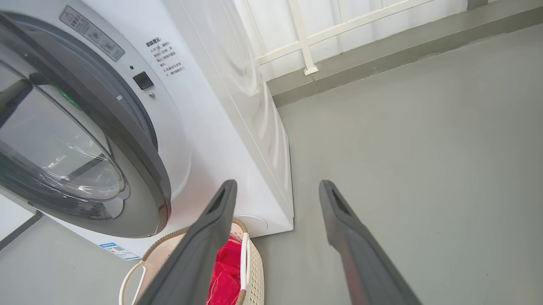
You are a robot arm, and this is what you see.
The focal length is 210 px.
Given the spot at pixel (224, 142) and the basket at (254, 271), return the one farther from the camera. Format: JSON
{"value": "basket at (254, 271)"}

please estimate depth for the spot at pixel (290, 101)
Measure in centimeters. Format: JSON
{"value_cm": 112.9}

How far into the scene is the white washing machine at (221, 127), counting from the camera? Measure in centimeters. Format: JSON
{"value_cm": 34.9}

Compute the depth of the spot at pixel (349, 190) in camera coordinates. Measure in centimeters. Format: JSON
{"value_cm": 59.2}

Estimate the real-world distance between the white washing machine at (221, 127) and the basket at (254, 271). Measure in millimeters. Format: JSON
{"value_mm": 304}

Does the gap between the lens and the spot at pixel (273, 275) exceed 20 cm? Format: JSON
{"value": true}

